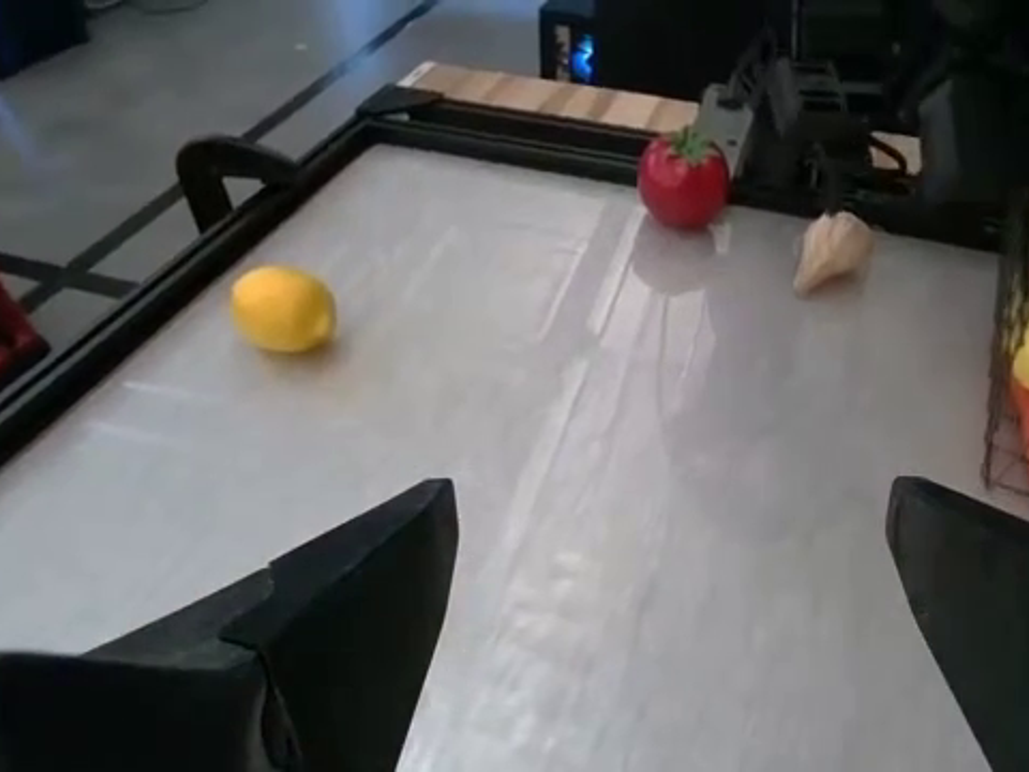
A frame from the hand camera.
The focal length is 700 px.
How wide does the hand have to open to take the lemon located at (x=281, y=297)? 6 centimeters
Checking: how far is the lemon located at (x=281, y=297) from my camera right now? 40 centimeters
